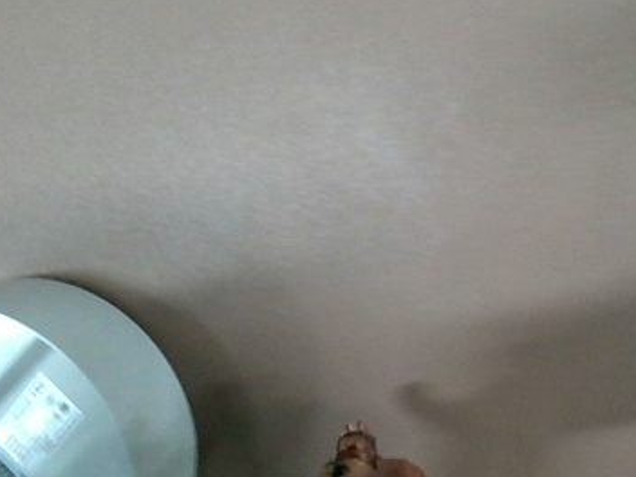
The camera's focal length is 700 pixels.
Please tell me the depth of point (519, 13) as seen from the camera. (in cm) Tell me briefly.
Roughly 19.7 cm.

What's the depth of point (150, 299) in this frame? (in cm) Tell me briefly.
Its depth is about 25.2 cm.

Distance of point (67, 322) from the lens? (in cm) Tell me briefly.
About 23.6 cm.

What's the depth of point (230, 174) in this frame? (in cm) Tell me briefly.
Looks like 23.4 cm.

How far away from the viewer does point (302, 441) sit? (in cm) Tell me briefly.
I'd say 24.4 cm.

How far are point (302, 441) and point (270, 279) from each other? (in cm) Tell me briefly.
About 5.9 cm apart.

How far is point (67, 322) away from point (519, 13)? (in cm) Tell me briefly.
About 16.9 cm.

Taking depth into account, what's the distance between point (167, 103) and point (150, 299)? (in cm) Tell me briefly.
Looks like 6.7 cm.

